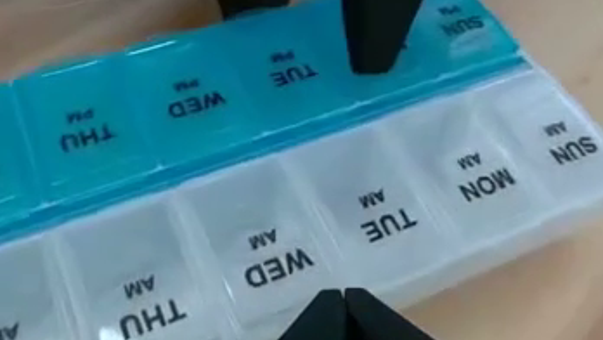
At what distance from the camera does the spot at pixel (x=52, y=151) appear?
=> 0.131 meters
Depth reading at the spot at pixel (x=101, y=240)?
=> 0.122 meters
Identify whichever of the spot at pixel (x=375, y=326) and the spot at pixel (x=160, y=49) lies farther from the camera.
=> the spot at pixel (x=160, y=49)
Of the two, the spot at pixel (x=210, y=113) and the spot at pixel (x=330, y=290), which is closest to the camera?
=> the spot at pixel (x=330, y=290)
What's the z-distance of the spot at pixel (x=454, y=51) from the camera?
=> 0.154 meters
